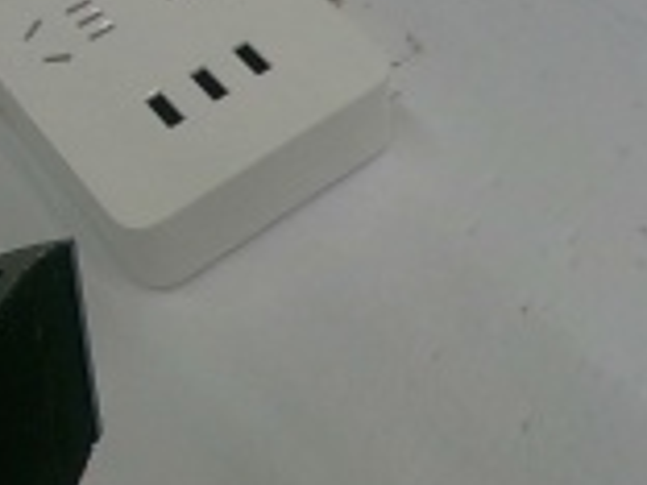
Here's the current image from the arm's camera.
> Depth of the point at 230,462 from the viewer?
22 centimetres.
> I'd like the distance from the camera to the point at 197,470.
22 centimetres.
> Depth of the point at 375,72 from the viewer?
24 centimetres.
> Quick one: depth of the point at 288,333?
24 centimetres.
